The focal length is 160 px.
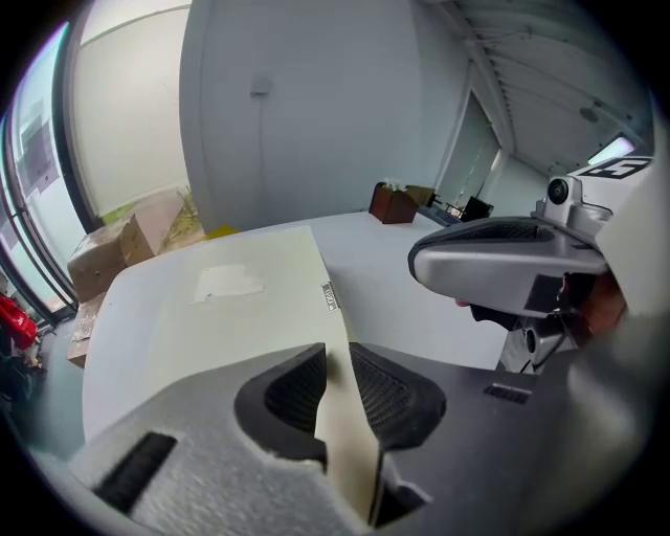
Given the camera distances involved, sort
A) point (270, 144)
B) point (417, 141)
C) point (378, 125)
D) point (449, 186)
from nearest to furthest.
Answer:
point (270, 144)
point (378, 125)
point (417, 141)
point (449, 186)

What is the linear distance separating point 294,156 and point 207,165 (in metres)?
0.45

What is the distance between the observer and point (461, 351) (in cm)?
22.5

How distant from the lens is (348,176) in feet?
3.33

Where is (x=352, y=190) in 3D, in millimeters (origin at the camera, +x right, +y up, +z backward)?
(127, 581, -1108)

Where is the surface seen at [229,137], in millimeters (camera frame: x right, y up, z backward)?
(-493, 610, -532)

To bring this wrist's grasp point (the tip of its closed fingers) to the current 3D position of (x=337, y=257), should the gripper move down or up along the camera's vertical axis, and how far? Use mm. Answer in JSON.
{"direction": "up", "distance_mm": 79}

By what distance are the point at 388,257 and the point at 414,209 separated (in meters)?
0.28

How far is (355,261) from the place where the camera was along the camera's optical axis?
0.37 m

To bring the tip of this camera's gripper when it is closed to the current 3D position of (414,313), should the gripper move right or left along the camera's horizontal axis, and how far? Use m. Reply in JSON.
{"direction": "right", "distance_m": 0.144}

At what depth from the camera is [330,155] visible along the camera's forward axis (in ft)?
2.80

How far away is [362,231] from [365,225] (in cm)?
4.9

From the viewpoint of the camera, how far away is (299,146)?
733 mm

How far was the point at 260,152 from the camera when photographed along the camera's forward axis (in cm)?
65.5

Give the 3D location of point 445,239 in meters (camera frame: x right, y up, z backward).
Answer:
(0.065, 0.017, -0.082)

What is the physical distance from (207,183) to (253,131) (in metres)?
0.34

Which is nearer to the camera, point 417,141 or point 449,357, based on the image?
point 449,357

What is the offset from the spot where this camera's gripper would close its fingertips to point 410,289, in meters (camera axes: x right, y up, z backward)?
(0.158, 0.005, -0.216)

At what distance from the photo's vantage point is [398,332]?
250 mm

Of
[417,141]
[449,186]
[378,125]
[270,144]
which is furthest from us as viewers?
[449,186]

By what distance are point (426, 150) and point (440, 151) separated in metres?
0.30

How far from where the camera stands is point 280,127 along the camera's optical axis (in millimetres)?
619

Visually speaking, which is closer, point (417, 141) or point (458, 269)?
point (458, 269)

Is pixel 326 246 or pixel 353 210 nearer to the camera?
pixel 326 246

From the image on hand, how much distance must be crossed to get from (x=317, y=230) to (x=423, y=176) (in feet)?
5.43

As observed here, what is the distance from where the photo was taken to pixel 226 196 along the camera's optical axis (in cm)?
69.9

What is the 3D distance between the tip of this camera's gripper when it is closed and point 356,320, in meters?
0.15
